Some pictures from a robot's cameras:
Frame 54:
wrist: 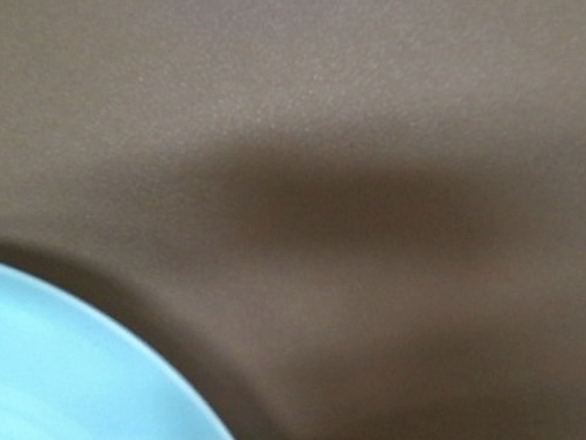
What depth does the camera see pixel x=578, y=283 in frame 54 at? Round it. Looks like 6 inches.
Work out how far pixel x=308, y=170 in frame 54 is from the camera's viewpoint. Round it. I'd say 6 inches.
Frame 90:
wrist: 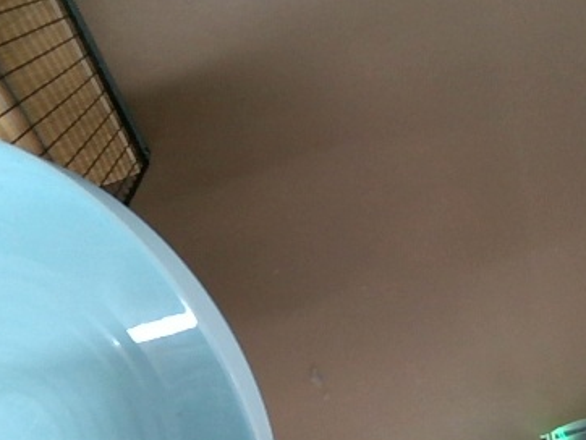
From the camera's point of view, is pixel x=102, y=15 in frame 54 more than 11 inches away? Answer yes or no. no
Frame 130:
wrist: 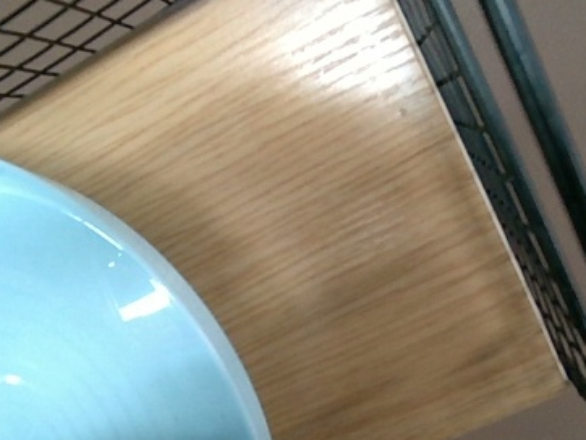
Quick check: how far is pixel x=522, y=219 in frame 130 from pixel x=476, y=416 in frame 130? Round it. Around 3 inches.
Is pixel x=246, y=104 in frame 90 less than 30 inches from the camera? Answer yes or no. yes
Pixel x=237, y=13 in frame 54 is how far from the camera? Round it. The camera is 6 inches from pixel x=237, y=13 in frame 54.
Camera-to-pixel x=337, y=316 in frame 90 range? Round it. The depth is 22 inches.
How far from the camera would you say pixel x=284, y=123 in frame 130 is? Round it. Somewhere near 8 inches.
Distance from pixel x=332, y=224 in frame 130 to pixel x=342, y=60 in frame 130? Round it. I'd say 2 inches.
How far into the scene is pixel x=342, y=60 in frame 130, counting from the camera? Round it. That's 7 inches.
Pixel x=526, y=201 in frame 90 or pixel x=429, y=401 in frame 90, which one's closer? I'd say pixel x=526, y=201 in frame 90.
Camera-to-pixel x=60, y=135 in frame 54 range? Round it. Looks like 6 inches.
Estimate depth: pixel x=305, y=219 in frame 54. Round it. Roughly 6 inches from the viewpoint.
